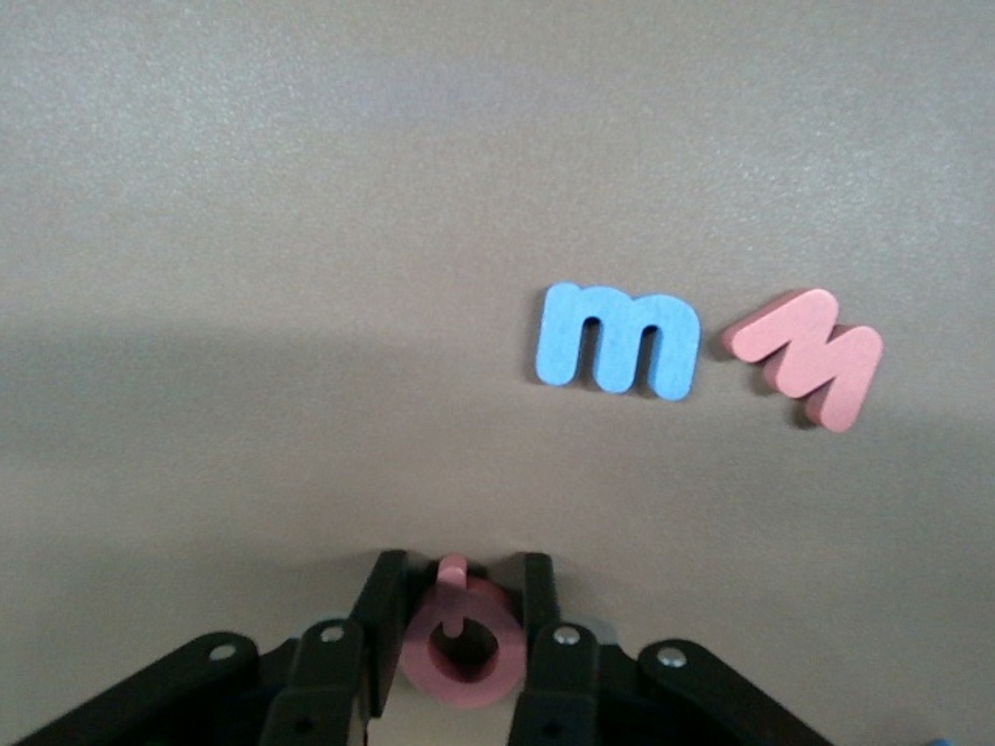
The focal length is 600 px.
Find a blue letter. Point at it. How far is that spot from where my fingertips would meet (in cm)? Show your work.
Where the fingertips would meet: at (464, 607), depth ≈ 16.4 cm
Blue letter: at (624, 317), depth ≈ 13.7 cm
Ahead = object depth − fingertip depth = 13.7 − 16.4 = -2.7 cm
Right of the fingertips ≈ 3.8 cm
Down from the fingertips ≈ -7.6 cm
Total distance = √(ahead² + right² + down²) = √((-2.7)² + 3.8² + (-7.6)²) = 8.9 cm
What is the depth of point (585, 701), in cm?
9.2
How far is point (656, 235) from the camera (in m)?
0.141
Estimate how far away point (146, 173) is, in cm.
14.1
